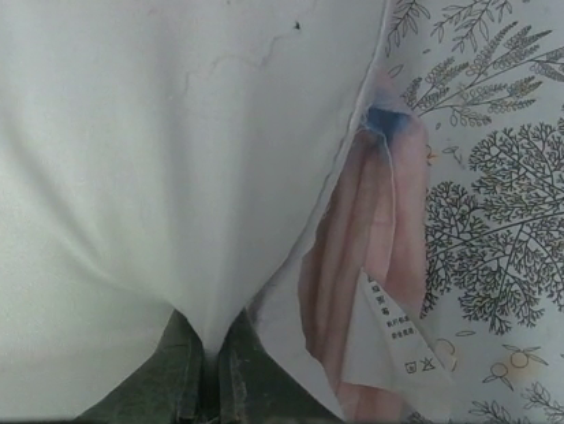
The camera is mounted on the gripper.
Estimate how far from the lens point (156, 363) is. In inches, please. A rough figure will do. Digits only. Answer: 4
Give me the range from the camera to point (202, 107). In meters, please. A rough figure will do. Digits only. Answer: 0.14
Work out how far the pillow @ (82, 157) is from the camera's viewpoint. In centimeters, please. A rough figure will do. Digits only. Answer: 14
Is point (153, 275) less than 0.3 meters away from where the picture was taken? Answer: Yes.
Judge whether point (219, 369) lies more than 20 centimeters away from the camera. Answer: No.
